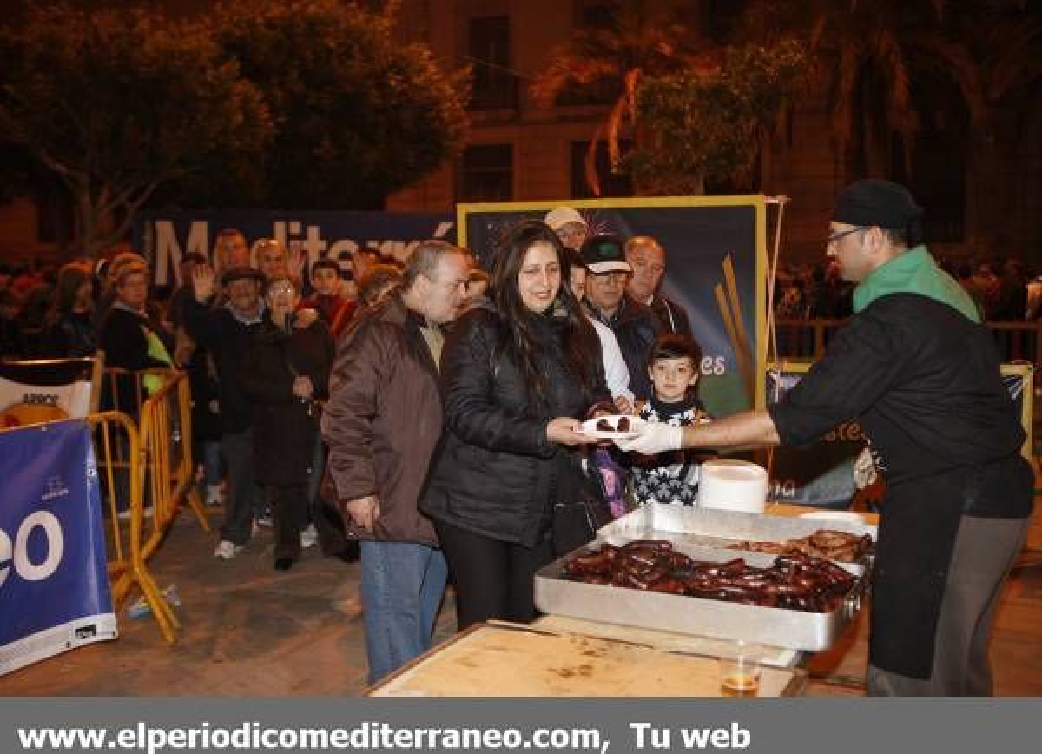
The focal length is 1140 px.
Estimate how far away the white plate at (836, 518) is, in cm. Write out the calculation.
Edge pixels: (798, 515), (866, 520)
Actual size ≈ 27.4 cm
Size in pixels = √((866 − 798)² + (520 − 515)²) = 68 px
Distance from the camera = focal length × actual size / size in pixels = 1140 × 27.4 / 68 = 459.4 cm
